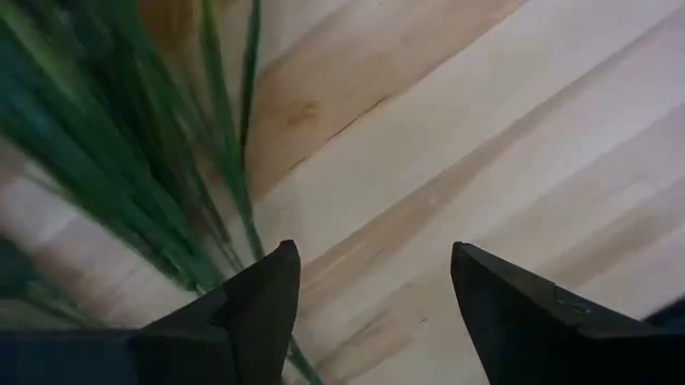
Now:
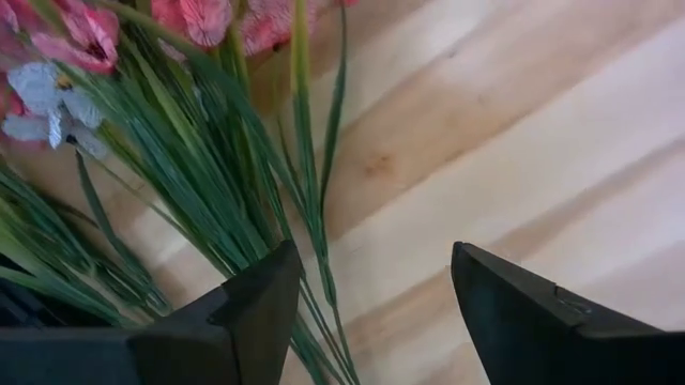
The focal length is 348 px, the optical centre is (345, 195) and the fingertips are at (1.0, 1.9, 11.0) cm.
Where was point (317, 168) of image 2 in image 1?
[234, 118]
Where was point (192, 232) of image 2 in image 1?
[81, 201]
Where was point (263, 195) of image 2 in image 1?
[171, 149]
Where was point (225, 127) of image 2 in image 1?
[112, 65]
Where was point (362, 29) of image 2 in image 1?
out of view
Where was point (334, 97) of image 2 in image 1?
[247, 37]
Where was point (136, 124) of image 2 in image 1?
out of view
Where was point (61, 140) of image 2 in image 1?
out of view
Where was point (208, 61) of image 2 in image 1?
out of view
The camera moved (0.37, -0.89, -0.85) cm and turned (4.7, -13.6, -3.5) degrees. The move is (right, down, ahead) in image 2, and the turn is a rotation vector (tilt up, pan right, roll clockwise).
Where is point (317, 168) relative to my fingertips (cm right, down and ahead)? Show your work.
Same point in image 1: (234, 118)
Lens distortion: small
Corrected for the turn = (234, 118) rotated by (-4.7, 13.6, 3.5) degrees = (325, 146)
Parallax in y = 146 − 168 = -22 px
Pixels from centre = 146 − 195 = -49 px
Depth = (focal length × move down − pixels from centre × move ahead) ÷ parallax = (348 × (-0.89) − (-49) × (-0.85)) ÷ (-22) = (-309.72 − 41.65) ÷ (-22) = -351.37 ÷ (-22) = 16.0 cm
Right of the camera = (x − centre x) × depth ÷ focal length = (317 − 345) × 16.0 ÷ 348 = -1.3 cm
Down from the camera = (y − centre y) × depth ÷ focal length = (168 − 195) × 16.0 ÷ 348 = -1.2 cm
From the fingertips = (right, down, depth) − fingertips = (-1.3, -1.2, 16.0) − (1.0, 1.9, 11.0) = (-2.3, -3.1, 5.0) cm
Between the fingers? no
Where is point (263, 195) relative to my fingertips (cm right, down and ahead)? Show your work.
Same point in image 1: (171, 149)
Lens distortion: small
Corrected for the turn = (171, 149) rotated by (-4.7, 13.6, 3.5) degrees = (268, 173)
Parallax in y = 173 − 195 = -22 px
Pixels from centre = 173 − 195 = -22 px
Depth = (focal length × move down − pixels from centre × move ahead) ÷ parallax = (348 × (-0.89) − (-22) × (-0.85)) ÷ (-22) = (-309.72 − 18.7) ÷ (-22) = -328.42 ÷ (-22) = 14.9 cm
Right of the camera = (x − centre x) × depth ÷ focal length = (263 − 345) × 14.9 ÷ 348 = -3.5 cm
Down from the camera = (y − centre y) × depth ÷ focal length = (195 − 195) × 14.9 ÷ 348 = 0.0 cm
From the fingertips = (right, down, depth) − fingertips = (-3.5, 0.0, 14.9) − (1.0, 1.9, 11.0) = (-4.5, -1.9, 3.9) cm
Between the fingers? no
